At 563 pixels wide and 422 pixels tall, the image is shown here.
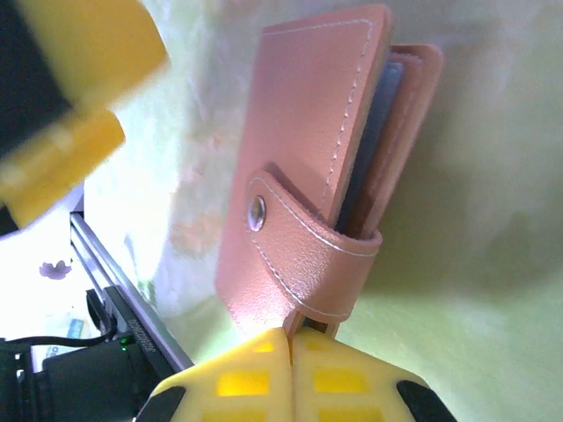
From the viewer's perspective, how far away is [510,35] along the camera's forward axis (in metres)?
0.075

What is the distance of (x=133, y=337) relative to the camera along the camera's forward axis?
0.267m

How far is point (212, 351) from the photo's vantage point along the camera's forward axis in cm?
19.0

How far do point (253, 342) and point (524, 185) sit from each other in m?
0.071

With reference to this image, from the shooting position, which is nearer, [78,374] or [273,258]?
[273,258]

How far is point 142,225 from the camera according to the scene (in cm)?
26.7

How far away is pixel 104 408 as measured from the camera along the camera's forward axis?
22.8 centimetres

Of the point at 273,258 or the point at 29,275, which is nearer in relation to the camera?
the point at 273,258

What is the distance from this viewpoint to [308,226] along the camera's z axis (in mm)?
77

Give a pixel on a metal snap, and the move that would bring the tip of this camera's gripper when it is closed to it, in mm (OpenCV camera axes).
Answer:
(256, 212), offset (-9, -36, 3)

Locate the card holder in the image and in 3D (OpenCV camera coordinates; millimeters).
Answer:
[308,176], at (6, -8, 83)

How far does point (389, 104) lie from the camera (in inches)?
2.77

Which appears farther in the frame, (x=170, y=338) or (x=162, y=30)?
(x=170, y=338)

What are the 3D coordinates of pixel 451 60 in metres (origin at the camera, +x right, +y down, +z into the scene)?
(0.042, -0.038, 0.085)

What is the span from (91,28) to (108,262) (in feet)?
1.128

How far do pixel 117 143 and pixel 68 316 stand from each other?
366mm

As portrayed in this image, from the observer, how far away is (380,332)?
0.105 metres

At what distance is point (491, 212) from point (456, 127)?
23 millimetres

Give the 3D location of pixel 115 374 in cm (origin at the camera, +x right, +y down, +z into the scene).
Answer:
(-11.8, 11.4, 23.8)
